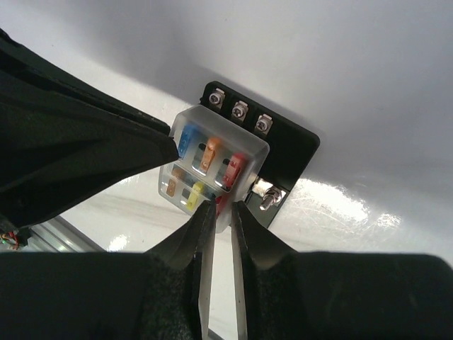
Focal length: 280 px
Is the gripper currently to the right of the yellow fuse at (197, 188), so that it must move left?
yes
Estimate the left/right move needed to align the gripper with the fuse box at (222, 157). [millimetres]
3 to the right
find the forward offset of the fuse box from the fingertips along the approach axis
[millimetres]
14
